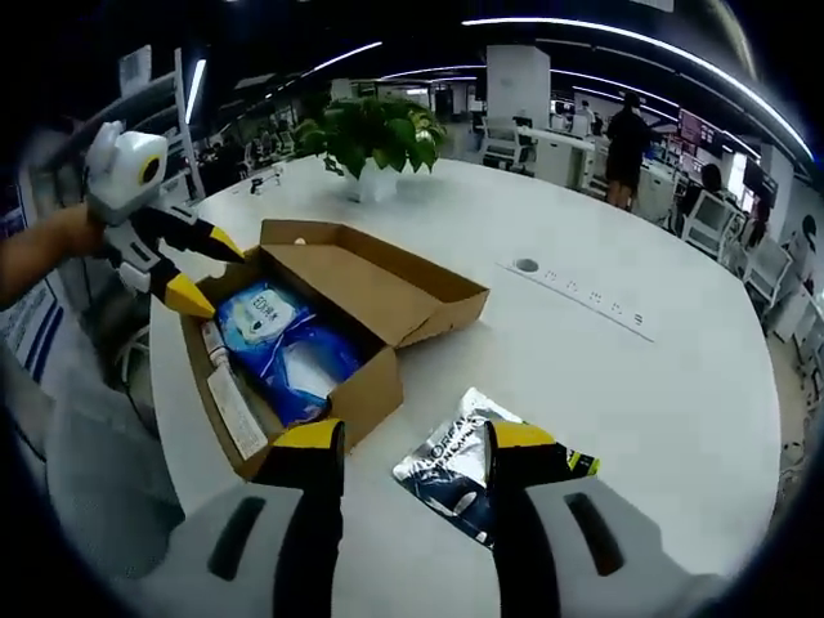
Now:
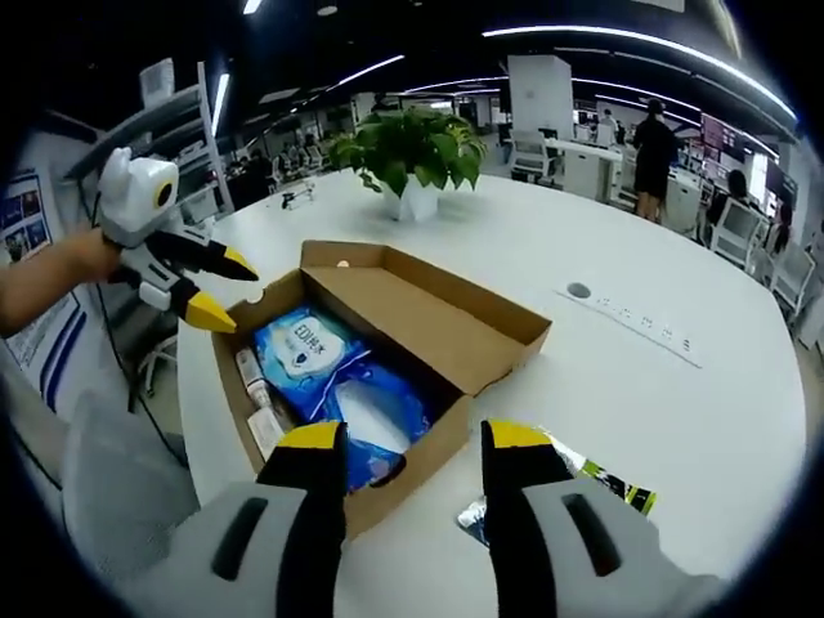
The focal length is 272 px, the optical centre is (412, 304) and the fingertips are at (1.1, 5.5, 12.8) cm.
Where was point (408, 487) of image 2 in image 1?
[350, 441]
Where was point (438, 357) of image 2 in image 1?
[374, 318]
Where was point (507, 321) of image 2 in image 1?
[446, 289]
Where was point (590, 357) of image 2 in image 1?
[530, 324]
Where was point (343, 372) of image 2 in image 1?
[291, 334]
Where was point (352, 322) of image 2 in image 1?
[302, 291]
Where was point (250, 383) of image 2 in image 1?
[212, 350]
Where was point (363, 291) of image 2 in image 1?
[316, 265]
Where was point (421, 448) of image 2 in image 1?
[346, 392]
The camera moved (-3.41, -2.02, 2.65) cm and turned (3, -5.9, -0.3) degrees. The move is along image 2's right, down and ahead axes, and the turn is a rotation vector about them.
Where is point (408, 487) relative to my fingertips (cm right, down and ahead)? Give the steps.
Same point in image 1: (350, 441)
Lens distortion: too large to triangulate
Estimated depth ≈ 17.6 cm
Right of the camera ≈ -0.3 cm
Down from the camera ≈ 14.2 cm
Offset = (right, down, depth) - fingertips = (-0.3, 14.2, 17.6) - (1.1, 5.5, 12.8) = (-1.4, 8.7, 4.8) cm
Between the fingers? no
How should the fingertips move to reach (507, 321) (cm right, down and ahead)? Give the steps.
Same point in image 1: (446, 289)
Lens distortion: too large to triangulate
Estimated depth ≈ 31.0 cm
Right of the camera ≈ 11.4 cm
Down from the camera ≈ 2.0 cm
Offset = (right, down, depth) - fingertips = (11.4, 2.0, 31.0) - (1.1, 5.5, 12.8) = (10.3, -3.5, 18.2) cm
Between the fingers? no
